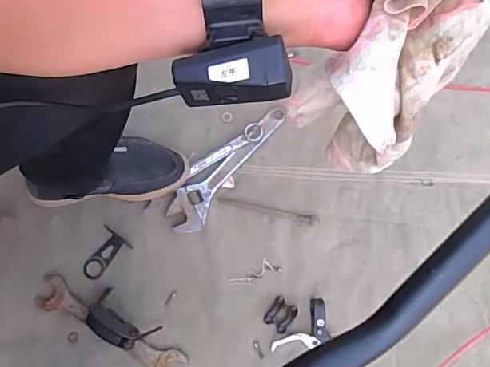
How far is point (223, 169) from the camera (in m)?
0.793
